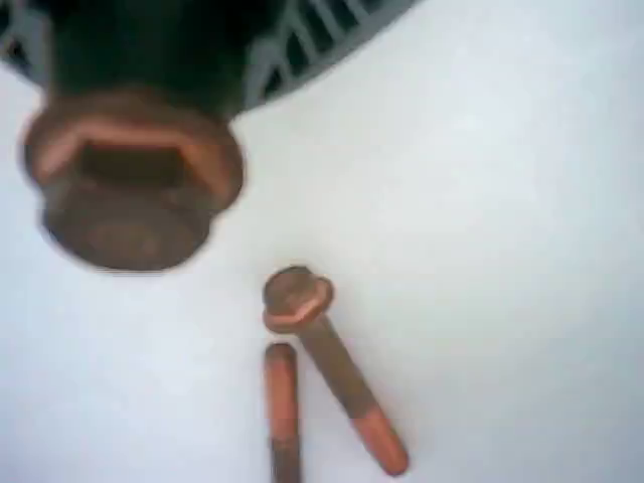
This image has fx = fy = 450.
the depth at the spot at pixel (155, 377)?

About 230 mm.

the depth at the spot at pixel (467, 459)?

About 230 mm.

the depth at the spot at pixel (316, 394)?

About 238 mm.

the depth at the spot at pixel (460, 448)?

About 233 mm.

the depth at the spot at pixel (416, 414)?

About 240 mm.

